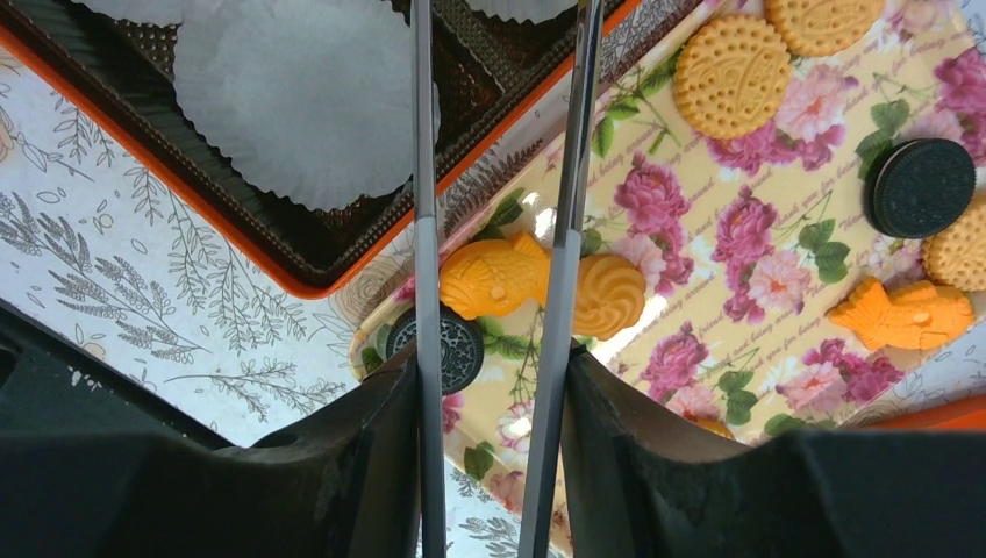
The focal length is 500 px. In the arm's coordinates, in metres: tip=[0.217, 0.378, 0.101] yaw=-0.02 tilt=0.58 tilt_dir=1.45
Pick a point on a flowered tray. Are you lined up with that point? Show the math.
Flowered tray: at (730, 215)
Going straight down, the gripper lands at: (485, 277)
Offset right in the picture: about 0.117 m
Offset up in the picture: about 0.023 m
Picture right, in the arm's axes = (cos(yaw), sin(yaw)) = (cos(-0.02), sin(-0.02)) = (1.000, -0.020)
Picture up, in the arm's axes = (-sin(yaw), cos(yaw)) = (0.020, 1.000)
Move = offset right * picture right + offset up * picture up = 0.117 * (1.000, -0.020) + 0.023 * (0.020, 1.000) = (0.117, 0.021) m
Goal = tip + move = (0.217, 0.378) + (0.117, 0.021) = (0.334, 0.399) m
Distance to move = sqrt(0.117^2 + 0.021^2) = 0.119 m
Lined up (within 0.02 m)? 0.119 >= 0.02, so no
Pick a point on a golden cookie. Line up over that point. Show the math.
Golden cookie: at (734, 63)
Going straight down, the gripper lands at: (485, 277)
Offset right in the picture: about 0.104 m
Offset up in the picture: about 0.088 m
Picture right, in the arm's axes = (cos(yaw), sin(yaw)) = (cos(-0.02), sin(-0.02)) = (1.000, -0.020)
Picture up, in the arm's axes = (-sin(yaw), cos(yaw)) = (0.020, 1.000)
Move = offset right * picture right + offset up * picture up = 0.104 * (1.000, -0.020) + 0.088 * (0.020, 1.000) = (0.106, 0.086) m
Goal = tip + move = (0.217, 0.378) + (0.106, 0.086) = (0.323, 0.464) m
Distance to move = sqrt(0.106^2 + 0.086^2) = 0.136 m
Lined up before the move (within 0.02 m)? 0.136 >= 0.02, so no
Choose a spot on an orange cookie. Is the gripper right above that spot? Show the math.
Orange cookie: at (954, 249)
Going straight down, the gripper lands at: (485, 277)
Offset right in the picture: about 0.225 m
Offset up in the picture: about 0.007 m
Picture right, in the arm's axes = (cos(yaw), sin(yaw)) = (cos(-0.02), sin(-0.02)) = (1.000, -0.020)
Picture up, in the arm's axes = (-sin(yaw), cos(yaw)) = (0.020, 1.000)
Move = offset right * picture right + offset up * picture up = 0.225 * (1.000, -0.020) + 0.007 * (0.020, 1.000) = (0.225, 0.002) m
Goal = tip + move = (0.217, 0.378) + (0.225, 0.002) = (0.442, 0.380) m
Distance to move = sqrt(0.225^2 + 0.002^2) = 0.225 m
Lined up (within 0.02 m)? 0.225 >= 0.02, so no
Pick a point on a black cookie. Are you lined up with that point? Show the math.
Black cookie: at (919, 192)
Going straight down, the gripper lands at: (485, 277)
Offset right in the picture: about 0.198 m
Offset up in the picture: about 0.035 m
Picture right, in the arm's axes = (cos(yaw), sin(yaw)) = (cos(-0.02), sin(-0.02)) = (1.000, -0.020)
Picture up, in the arm's axes = (-sin(yaw), cos(yaw)) = (0.020, 1.000)
Move = offset right * picture right + offset up * picture up = 0.198 * (1.000, -0.020) + 0.035 * (0.020, 1.000) = (0.199, 0.031) m
Goal = tip + move = (0.217, 0.378) + (0.199, 0.031) = (0.416, 0.409) m
Distance to move = sqrt(0.199^2 + 0.031^2) = 0.201 m
Lined up (within 0.02 m)? 0.201 >= 0.02, so no
